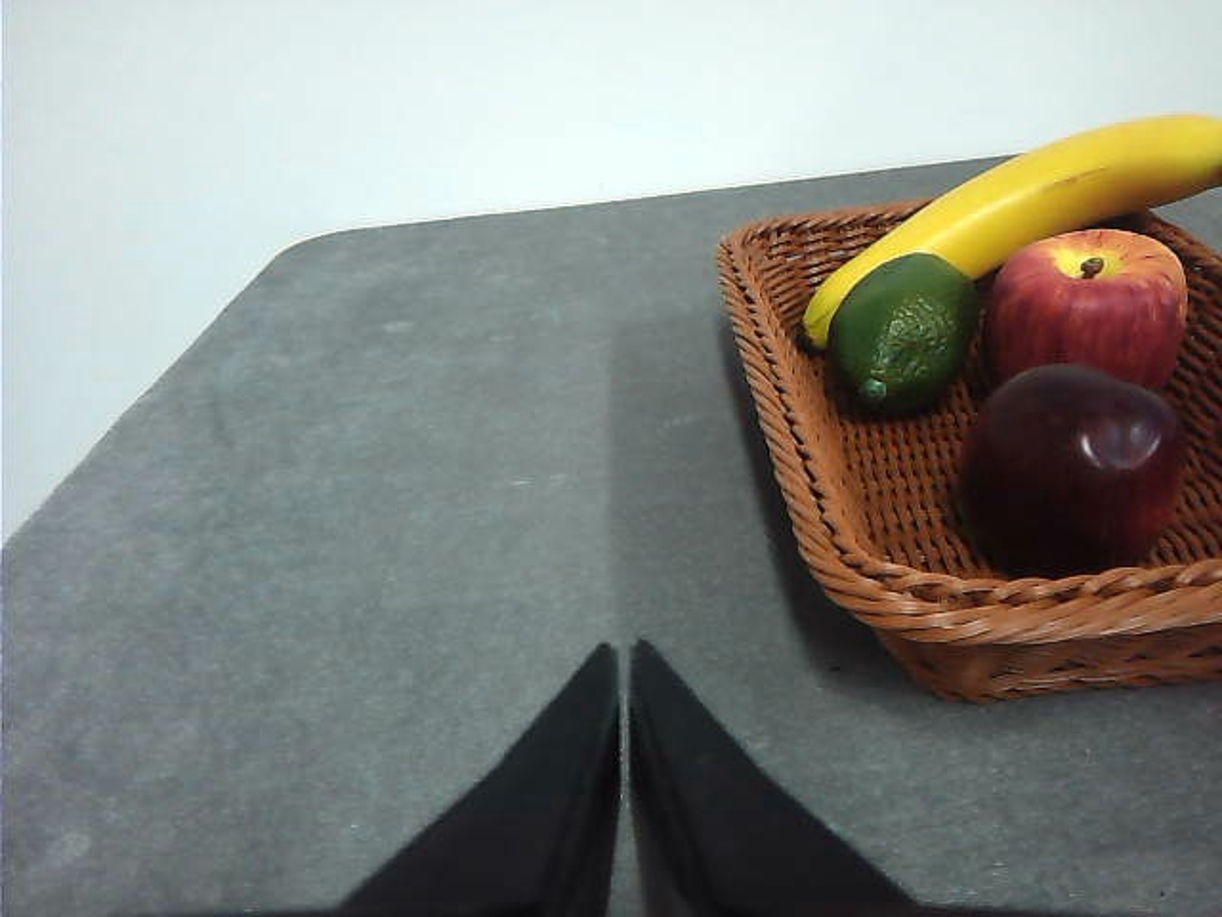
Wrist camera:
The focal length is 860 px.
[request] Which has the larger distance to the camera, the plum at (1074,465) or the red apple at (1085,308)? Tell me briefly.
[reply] It would be the red apple.
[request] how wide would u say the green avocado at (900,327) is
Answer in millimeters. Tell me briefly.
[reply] That'd be about 53 millimeters.
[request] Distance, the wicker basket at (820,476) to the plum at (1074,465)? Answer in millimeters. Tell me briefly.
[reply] approx 69 millimeters
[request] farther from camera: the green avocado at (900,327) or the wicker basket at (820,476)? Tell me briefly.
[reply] The more distant is the green avocado.
